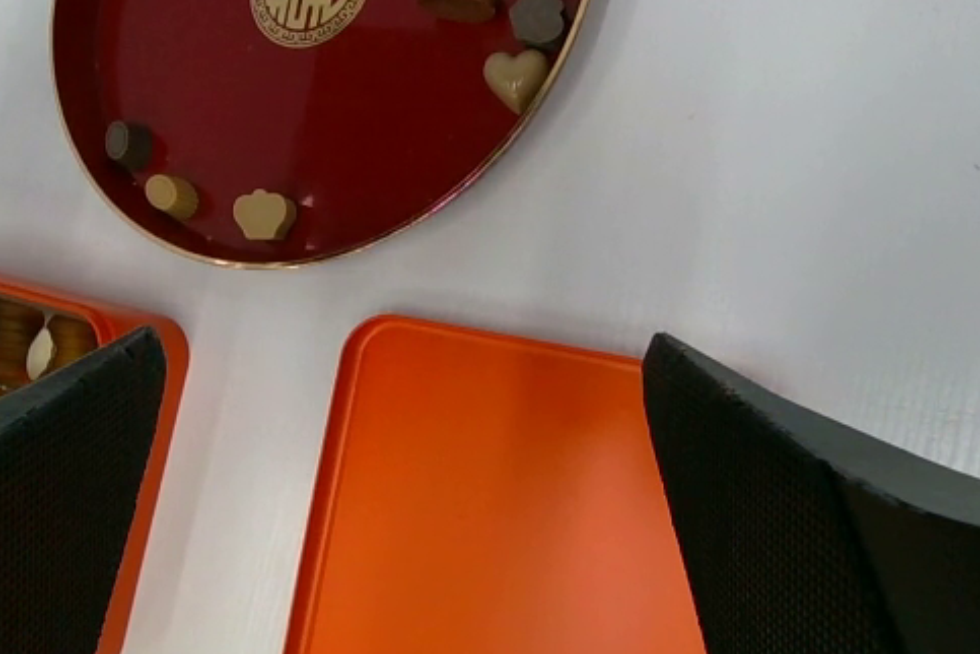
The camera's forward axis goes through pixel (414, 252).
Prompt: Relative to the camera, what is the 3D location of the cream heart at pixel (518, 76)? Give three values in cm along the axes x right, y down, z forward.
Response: (4.5, -7.6, 34.2)

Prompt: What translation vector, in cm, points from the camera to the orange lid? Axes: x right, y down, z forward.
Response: (3.3, 13.9, 32.6)

